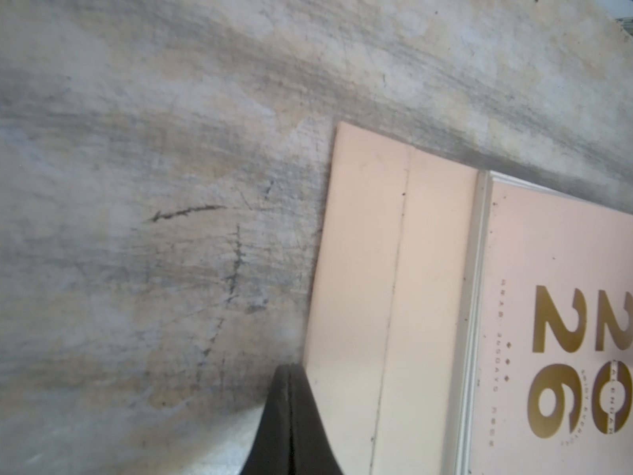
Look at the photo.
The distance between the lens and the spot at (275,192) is 9.6 cm.
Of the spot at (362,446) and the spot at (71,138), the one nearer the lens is the spot at (71,138).
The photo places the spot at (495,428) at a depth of 13.4 cm.
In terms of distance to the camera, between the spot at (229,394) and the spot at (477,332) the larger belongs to the spot at (477,332).
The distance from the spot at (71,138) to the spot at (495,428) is 19.9 cm.
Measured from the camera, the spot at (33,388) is 6.7 cm away.
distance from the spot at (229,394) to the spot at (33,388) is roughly 5.5 cm
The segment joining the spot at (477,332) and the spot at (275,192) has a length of 11.2 cm.
